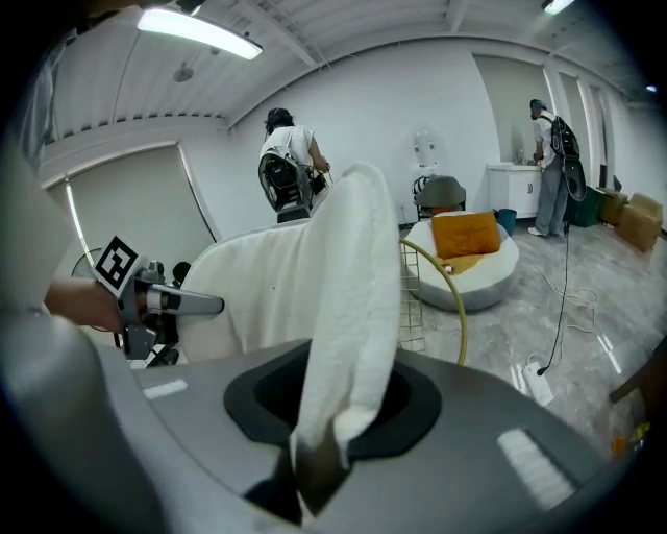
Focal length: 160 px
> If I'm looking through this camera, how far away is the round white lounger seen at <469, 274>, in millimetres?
Its depth is about 848 millimetres.
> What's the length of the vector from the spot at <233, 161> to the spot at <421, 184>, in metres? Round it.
About 3.16 metres.
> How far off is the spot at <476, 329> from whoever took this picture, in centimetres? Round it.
It's about 72 centimetres away.
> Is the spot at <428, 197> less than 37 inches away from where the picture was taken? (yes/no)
no
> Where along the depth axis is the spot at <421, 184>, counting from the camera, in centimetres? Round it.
About 129 centimetres.
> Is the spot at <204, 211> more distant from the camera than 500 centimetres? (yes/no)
no
